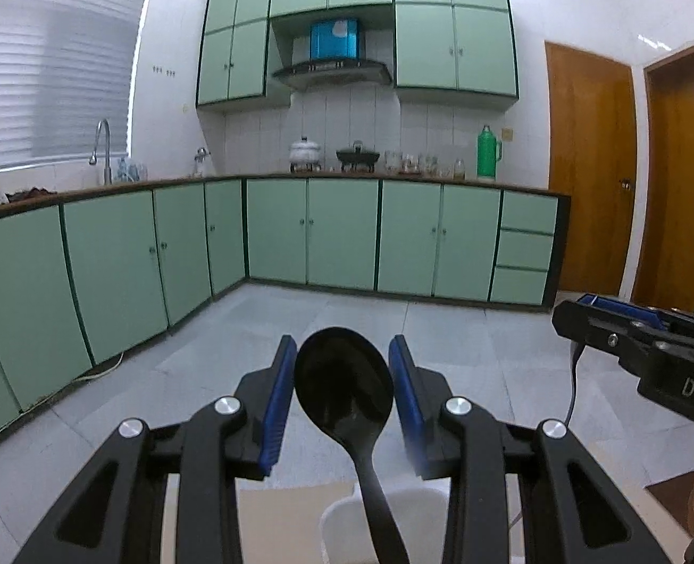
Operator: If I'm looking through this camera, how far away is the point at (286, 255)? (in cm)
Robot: Estimated at 221cm.
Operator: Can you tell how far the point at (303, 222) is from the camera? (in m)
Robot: That's 2.10m.
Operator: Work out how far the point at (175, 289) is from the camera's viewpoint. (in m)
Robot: I'd say 1.55m.
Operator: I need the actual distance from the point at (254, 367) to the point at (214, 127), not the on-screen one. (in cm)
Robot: My estimate is 214cm.
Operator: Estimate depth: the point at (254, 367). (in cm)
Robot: Somewhere near 134cm.
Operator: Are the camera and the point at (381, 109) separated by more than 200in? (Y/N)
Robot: N.
